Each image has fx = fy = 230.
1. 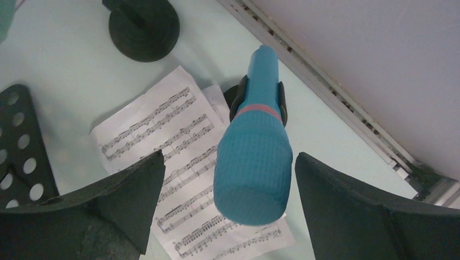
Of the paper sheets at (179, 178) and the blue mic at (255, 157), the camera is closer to the blue mic.
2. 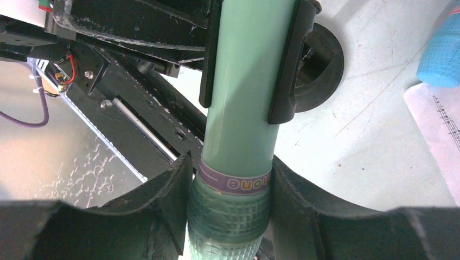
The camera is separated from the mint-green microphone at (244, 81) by 93 millimeters.
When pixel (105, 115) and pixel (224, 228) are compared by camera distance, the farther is pixel (105, 115).
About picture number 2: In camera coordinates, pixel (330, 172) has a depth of 297 millimeters.
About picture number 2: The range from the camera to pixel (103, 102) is 392 millimeters.
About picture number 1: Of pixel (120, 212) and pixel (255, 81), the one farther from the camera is pixel (255, 81).
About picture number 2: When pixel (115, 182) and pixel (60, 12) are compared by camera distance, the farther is pixel (115, 182).
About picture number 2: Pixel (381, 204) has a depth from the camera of 282 millimeters.
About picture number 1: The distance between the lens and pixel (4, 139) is 356 millimeters.
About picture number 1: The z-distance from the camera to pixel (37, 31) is 387 millimeters.
